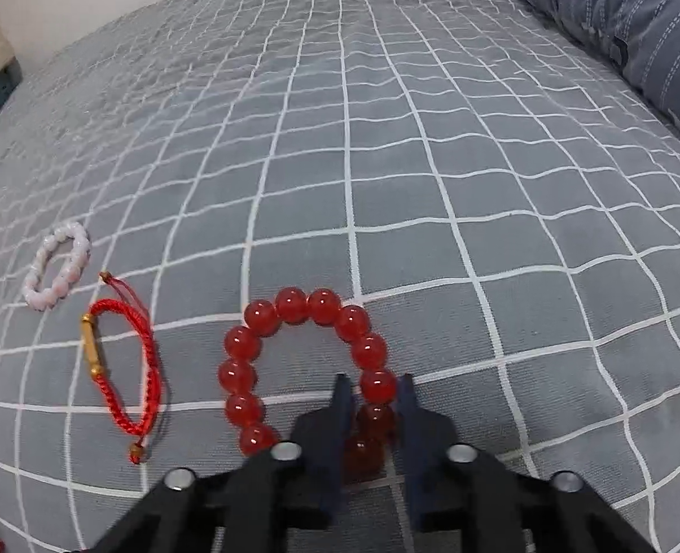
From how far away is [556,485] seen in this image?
2.17 inches

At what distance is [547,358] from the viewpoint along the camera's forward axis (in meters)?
0.115

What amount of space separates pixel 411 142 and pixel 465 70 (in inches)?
6.25

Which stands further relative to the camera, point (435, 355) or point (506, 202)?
point (506, 202)

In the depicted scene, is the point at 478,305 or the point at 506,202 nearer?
the point at 478,305

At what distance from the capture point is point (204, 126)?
0.258 m

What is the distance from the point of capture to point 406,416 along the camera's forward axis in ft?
0.299

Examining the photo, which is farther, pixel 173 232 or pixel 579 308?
pixel 173 232

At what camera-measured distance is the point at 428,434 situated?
0.083 metres

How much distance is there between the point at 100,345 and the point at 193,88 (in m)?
0.302

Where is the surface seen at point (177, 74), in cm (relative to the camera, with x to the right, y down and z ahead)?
(-21.7, -26.3, 36.2)

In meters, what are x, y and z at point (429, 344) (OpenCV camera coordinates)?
(0.033, 0.025, 0.127)

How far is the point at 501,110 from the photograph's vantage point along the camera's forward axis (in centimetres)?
22.8

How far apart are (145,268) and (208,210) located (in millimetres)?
48

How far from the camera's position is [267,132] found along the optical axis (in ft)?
0.766

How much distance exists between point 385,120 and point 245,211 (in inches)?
4.68

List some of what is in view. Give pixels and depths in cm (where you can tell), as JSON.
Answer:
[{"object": "bed", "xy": [481, 214], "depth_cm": 16.1}, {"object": "red bead bracelet", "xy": [307, 374]}]

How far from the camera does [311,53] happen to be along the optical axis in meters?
0.335
